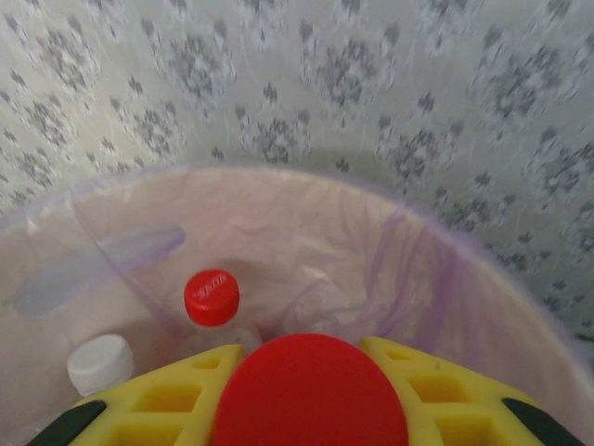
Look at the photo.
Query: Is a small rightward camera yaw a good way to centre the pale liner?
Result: yes
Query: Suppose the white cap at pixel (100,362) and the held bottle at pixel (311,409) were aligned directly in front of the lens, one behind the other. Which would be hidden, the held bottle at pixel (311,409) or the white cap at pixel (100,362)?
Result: the white cap
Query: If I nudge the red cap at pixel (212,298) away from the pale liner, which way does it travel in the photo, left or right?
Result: left
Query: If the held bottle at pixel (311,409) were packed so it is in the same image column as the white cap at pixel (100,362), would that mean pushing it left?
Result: yes
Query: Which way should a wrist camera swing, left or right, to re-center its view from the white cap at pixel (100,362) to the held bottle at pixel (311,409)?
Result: right
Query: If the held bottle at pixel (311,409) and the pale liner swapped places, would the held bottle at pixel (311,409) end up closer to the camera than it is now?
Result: no
